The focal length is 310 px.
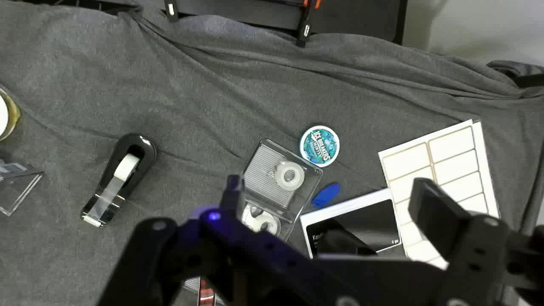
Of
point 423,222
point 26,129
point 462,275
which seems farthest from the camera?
point 26,129

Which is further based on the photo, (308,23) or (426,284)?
(308,23)

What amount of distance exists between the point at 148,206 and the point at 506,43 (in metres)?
0.866

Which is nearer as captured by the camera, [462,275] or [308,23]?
[462,275]

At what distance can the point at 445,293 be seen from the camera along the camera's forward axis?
0.239 feet

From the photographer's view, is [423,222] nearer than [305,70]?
Yes

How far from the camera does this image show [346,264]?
9.4 centimetres

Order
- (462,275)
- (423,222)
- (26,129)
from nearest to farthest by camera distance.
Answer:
(462,275), (423,222), (26,129)

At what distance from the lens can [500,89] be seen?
0.645 metres

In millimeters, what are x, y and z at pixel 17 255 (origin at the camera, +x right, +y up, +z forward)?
(-432, -172, 531)

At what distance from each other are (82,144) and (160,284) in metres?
0.538

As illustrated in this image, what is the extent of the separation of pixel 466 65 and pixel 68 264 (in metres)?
0.848

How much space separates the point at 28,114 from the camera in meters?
0.518

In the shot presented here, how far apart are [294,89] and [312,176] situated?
6.67 inches

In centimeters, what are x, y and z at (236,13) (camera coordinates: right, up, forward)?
(-6.4, 25.2, 55.6)

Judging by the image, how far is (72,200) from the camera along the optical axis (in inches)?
21.17

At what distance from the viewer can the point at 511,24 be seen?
69.6 centimetres

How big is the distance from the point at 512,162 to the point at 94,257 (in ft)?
2.844

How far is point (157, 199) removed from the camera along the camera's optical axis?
56.3 cm

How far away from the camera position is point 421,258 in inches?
25.78

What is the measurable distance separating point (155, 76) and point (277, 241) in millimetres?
519

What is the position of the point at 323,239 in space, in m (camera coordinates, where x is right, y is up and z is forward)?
(0.096, -0.160, 0.583)

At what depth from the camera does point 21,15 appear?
50.7cm
